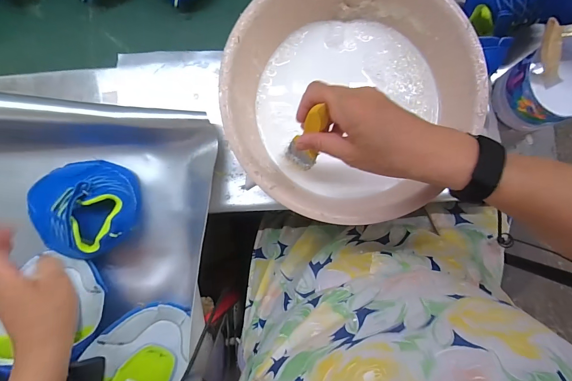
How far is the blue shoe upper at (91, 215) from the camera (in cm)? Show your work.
Edge pixels: (27, 206), (141, 206)
Real size ≈ 16.0 cm
Apparent size = 141 − 27 = 114 px
Focal length ≈ 310 px
Depth = focal length × real size / apparent size = 310 × 16.0 / 114 = 43.5 cm
